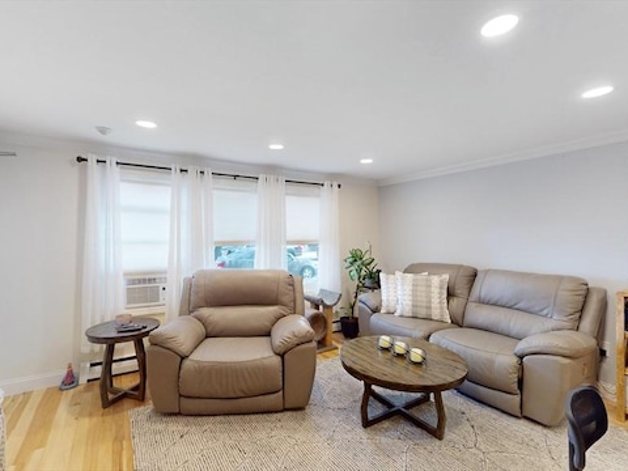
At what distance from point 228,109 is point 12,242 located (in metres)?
2.31

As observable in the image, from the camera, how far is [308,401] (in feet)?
8.17

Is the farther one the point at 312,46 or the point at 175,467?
the point at 175,467

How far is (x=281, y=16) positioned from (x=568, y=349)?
2766 millimetres

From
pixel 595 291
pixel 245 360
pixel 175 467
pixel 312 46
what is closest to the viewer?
pixel 312 46

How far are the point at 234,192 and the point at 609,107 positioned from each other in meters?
3.38

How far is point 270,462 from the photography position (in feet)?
6.21

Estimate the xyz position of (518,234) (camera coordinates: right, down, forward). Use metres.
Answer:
(2.17, -0.01, 3.45)

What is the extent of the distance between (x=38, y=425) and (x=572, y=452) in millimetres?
3147

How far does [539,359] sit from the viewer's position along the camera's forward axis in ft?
7.74

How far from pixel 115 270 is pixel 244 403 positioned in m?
1.81

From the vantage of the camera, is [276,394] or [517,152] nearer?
[276,394]

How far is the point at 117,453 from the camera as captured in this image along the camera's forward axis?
1.94 metres

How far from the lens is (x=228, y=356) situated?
236 centimetres

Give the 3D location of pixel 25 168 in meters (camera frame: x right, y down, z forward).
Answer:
(-2.59, -0.60, 2.67)

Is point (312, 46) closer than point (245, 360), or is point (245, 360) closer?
point (312, 46)

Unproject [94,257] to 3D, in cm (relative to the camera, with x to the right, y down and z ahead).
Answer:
(-211, 21, 289)

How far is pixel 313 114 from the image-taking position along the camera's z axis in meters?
2.27

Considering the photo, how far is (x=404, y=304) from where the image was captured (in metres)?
3.58

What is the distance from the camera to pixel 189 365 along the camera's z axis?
2265 millimetres

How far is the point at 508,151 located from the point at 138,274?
4.05 m

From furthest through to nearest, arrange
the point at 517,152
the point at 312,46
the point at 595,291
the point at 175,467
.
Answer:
1. the point at 517,152
2. the point at 595,291
3. the point at 175,467
4. the point at 312,46

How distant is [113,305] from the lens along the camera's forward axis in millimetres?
2940
